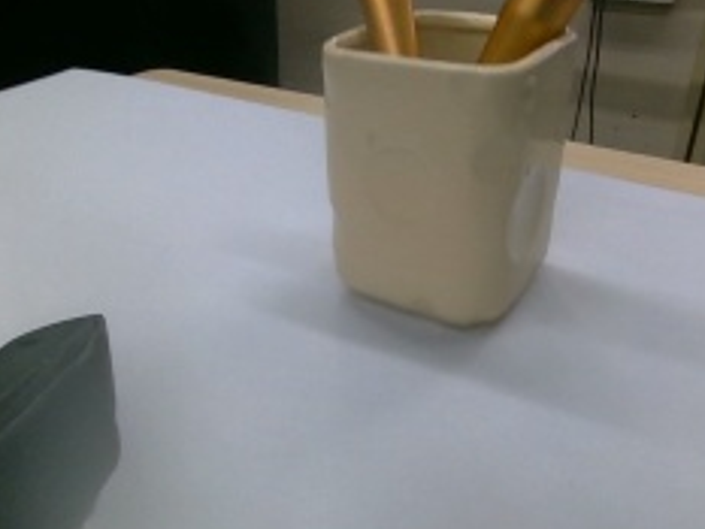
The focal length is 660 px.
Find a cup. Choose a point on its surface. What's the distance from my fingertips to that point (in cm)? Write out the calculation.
Where the fingertips would meet: at (417, 333), depth ~ 11.2 cm
Cup: at (449, 122), depth ~ 22.3 cm
Ahead = object depth - fingertip depth = 22.3 - 11.2 = 11.1 cm
Right of the fingertips ~ 2.0 cm
Down from the fingertips ~ -6.5 cm
Total distance = sqrt(ahead**2 + right**2 + down**2) = sqrt(11.1**2 + 2.0**2 + (-6.5)**2) = 13.0 cm
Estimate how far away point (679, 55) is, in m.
1.328
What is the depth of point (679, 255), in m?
0.320
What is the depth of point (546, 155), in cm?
25.5
